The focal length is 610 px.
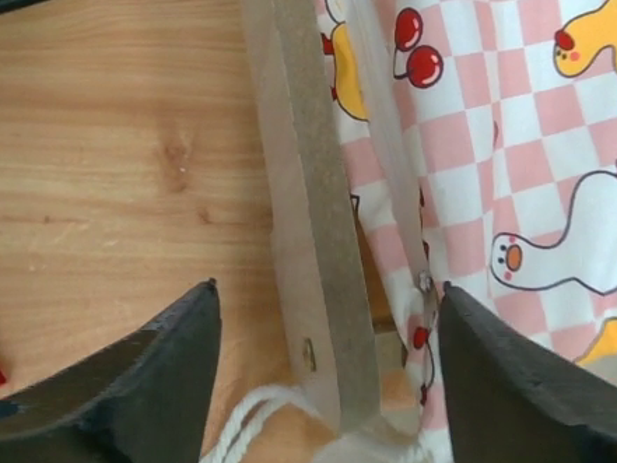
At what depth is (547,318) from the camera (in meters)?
0.201

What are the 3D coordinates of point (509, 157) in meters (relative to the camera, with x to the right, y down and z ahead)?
(0.070, -0.026, 0.206)

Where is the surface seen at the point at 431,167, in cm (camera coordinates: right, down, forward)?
(4.0, -2.1, 19.6)

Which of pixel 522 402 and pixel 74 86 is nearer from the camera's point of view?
pixel 522 402

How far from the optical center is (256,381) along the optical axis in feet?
1.018

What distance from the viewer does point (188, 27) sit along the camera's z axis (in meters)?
0.322

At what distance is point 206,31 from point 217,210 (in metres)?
0.096

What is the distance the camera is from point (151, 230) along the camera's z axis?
31.0 cm

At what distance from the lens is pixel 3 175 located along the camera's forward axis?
0.303 meters

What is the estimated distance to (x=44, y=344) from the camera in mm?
299

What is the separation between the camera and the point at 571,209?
0.204 m

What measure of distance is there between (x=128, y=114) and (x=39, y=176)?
0.175ft

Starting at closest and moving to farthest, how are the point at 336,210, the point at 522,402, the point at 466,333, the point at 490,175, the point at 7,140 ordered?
the point at 522,402, the point at 466,333, the point at 336,210, the point at 490,175, the point at 7,140

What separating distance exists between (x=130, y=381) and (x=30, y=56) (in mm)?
274

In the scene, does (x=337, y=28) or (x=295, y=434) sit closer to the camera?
(x=337, y=28)

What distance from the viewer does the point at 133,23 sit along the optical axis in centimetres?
31.9

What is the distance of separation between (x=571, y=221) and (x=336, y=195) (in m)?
0.089

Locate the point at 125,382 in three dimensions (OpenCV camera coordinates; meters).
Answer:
(-0.026, 0.021, 0.087)

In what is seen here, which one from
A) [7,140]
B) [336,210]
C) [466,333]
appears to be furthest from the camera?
[7,140]

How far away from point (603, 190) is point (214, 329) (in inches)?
5.76

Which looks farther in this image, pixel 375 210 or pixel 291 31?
pixel 375 210

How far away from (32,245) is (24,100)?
7.3 centimetres

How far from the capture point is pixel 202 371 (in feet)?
0.397
